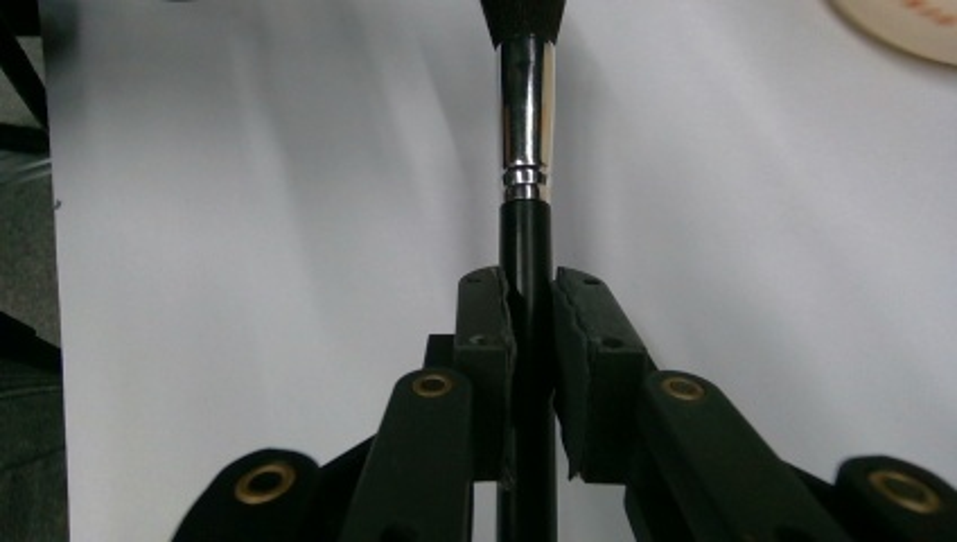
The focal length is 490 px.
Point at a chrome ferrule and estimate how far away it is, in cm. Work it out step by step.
Location: (527, 53)
Endpoints: (502, 118), (551, 118)
Span in the image = 551 − 502 = 49 px
True span ≈ 1.0 cm
Depth = focal length × true span / span in the image = 490 × 1.0 / 49 = 10.0 cm
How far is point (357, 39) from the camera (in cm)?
18.5
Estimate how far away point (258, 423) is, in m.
0.14
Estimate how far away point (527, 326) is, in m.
0.09
